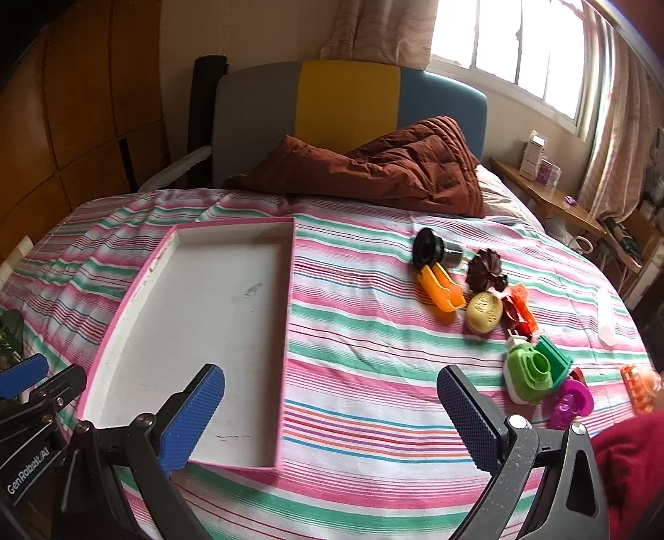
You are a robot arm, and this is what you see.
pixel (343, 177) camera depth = 0.40 m
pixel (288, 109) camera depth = 0.78 m
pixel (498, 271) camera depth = 0.28 m
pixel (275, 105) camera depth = 0.77 m
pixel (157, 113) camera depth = 0.91 m
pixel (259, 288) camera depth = 0.27 m
